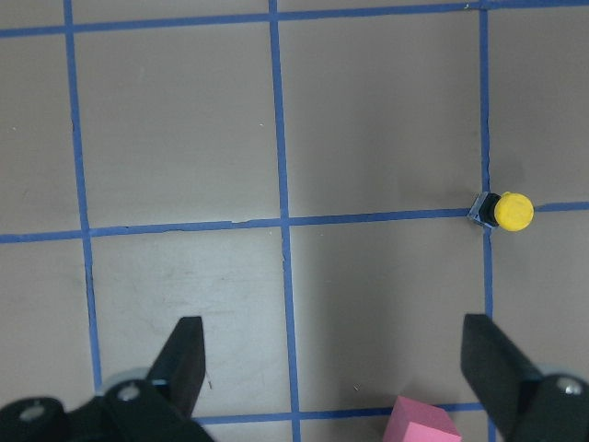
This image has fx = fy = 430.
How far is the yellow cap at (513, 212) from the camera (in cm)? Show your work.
True span: about 3.6 cm
Edge pixels: (513, 193), (513, 230)
Span in pixels = 230 - 193 = 37 px
Distance from the camera = focal length * true span / span in pixels = 430 * 3.6 / 37 = 41.8 cm
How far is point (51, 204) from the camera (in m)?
0.51
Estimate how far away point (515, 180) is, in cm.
50.8
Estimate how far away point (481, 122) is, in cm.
50.7
